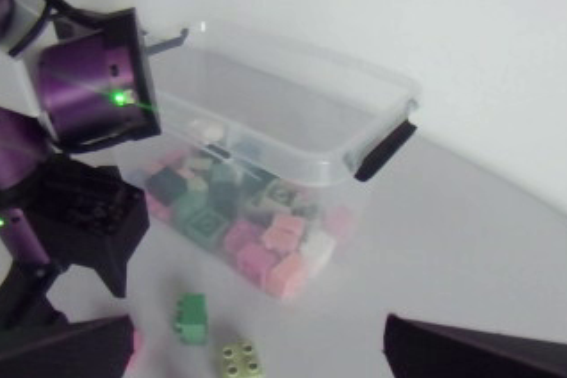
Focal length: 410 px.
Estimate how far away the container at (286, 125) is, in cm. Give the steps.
Actual span ≈ 22.7 cm
Edges: (195, 241), (309, 47)
Span in the image = √((309 − 195)² + (241 − 47)²) = 225 px
Distance from the camera = focal length × actual span / span in the image = 410 × 22.7 / 225 = 41.4 cm
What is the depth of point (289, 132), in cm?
44.3
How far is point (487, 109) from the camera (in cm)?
52.4
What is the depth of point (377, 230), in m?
0.445
